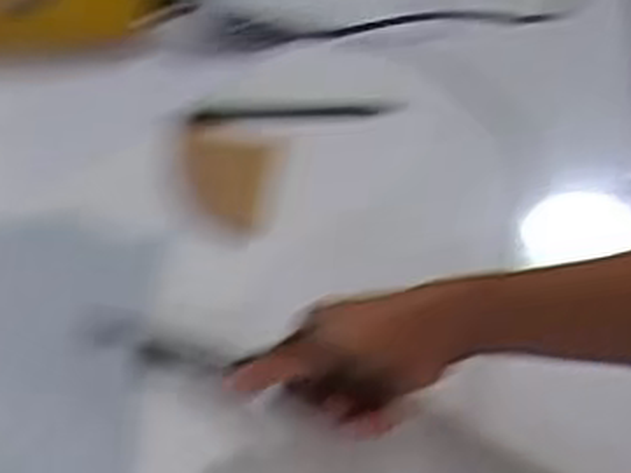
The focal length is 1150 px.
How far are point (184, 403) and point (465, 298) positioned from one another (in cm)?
20.0

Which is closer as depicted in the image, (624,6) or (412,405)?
(412,405)

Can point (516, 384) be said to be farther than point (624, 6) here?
No

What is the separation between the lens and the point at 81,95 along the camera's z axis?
2.841 feet

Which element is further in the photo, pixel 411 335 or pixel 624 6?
pixel 624 6

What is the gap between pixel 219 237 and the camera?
2.851ft

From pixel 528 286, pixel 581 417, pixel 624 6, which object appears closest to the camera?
pixel 528 286

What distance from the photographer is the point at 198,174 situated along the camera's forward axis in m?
0.87

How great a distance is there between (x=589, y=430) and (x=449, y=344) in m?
0.12

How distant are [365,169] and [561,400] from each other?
24.3 centimetres

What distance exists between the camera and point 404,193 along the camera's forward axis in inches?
35.19

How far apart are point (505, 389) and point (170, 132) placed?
31.6cm

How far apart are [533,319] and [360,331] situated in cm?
9.9

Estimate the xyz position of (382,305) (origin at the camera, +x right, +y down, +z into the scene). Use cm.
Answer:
(3.9, 4.1, 68.9)

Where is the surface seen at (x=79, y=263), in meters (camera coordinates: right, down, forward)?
(-0.173, 0.020, 0.836)

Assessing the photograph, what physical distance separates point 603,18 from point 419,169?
16.9 centimetres

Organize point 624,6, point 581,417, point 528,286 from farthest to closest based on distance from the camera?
point 624,6
point 581,417
point 528,286

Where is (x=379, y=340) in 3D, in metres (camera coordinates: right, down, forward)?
(0.037, 0.061, 0.680)

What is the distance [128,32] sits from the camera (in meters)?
0.89

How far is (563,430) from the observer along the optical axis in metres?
0.73

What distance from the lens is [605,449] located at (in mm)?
727

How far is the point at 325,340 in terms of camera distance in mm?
689

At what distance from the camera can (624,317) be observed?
2.121 ft
